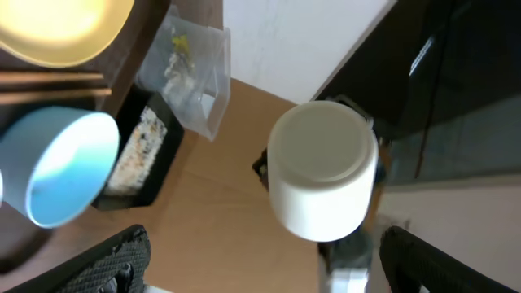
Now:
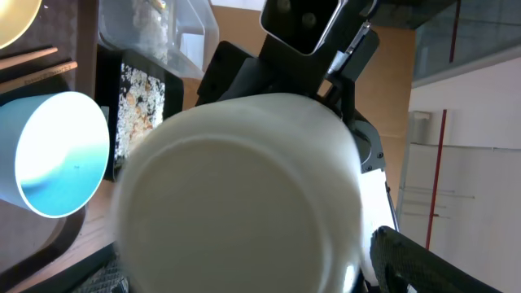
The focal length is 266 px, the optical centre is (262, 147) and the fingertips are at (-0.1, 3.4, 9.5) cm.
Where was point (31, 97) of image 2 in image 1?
[66, 107]
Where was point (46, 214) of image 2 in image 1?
[35, 220]
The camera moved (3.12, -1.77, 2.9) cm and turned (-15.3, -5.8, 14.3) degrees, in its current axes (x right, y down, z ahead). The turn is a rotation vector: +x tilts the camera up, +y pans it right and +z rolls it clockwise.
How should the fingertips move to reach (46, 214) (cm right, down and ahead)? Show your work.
In image 1: (35, 220)
Lens distortion: small
Corrected for the turn = (35, 220) rotated by (15.3, 5.8, -14.3) degrees = (102, 189)
Shift in x = 102 - 46 = 56 px
Pixels from centre = 102 - 262 = -160 px
Depth = (focal length × move right - pixels from centre × move ahead) / shift = (266 × 3.12 - (-160) × 2.9) / 56 = (829.92 - (-464)) / 56 = 1293.92 / 56 = 23.1 cm
Right of the camera ≈ -19.1 cm
Down from the camera ≈ 5.9 cm
From the fingertips = (right, down, depth) - fingertips = (-19.1, 5.9, 23.1) - (-0.1, 3.4, 9.5) = (-19.0, 2.5, 13.6) cm
Would closing now pinch that exact spot? no
